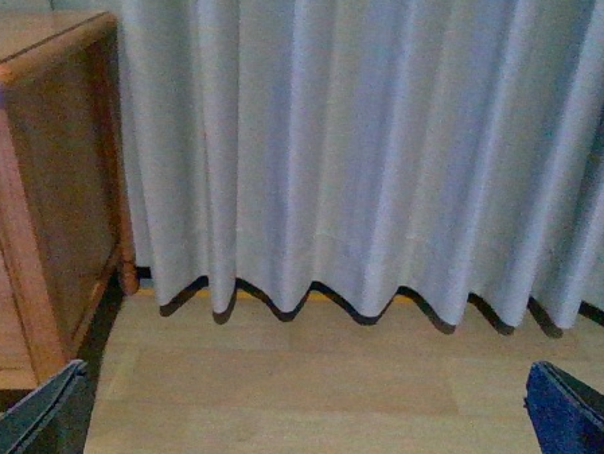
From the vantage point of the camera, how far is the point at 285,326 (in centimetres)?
99.8

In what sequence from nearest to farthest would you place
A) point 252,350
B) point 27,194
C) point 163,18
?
point 27,194, point 163,18, point 252,350

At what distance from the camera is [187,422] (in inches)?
30.39

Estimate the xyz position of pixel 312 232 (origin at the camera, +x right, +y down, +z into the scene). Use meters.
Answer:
(0.017, 0.010, 0.893)

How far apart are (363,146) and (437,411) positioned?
423 millimetres

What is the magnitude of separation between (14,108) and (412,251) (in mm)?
658

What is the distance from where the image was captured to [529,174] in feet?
2.800

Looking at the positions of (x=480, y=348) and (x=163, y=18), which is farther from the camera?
(x=480, y=348)

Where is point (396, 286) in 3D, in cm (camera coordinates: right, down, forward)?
(16.3, 10.4, 94.3)

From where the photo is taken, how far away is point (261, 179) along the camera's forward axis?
861mm

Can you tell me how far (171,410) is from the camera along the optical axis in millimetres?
790

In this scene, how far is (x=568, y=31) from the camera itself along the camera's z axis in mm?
758

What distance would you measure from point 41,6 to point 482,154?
26.48 inches

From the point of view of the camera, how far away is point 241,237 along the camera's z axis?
908 mm

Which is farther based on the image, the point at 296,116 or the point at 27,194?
the point at 296,116

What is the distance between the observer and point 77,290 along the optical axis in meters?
0.661

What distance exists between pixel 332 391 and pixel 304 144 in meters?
0.390

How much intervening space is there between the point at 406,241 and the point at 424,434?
30.9 cm

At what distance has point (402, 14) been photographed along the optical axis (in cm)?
74.0

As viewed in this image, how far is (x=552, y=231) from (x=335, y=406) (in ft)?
1.471

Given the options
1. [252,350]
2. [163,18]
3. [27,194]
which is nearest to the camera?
[27,194]

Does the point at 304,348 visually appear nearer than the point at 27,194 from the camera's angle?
No

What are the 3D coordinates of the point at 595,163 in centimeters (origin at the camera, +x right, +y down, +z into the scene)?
(43.2, -9.2, 82.8)
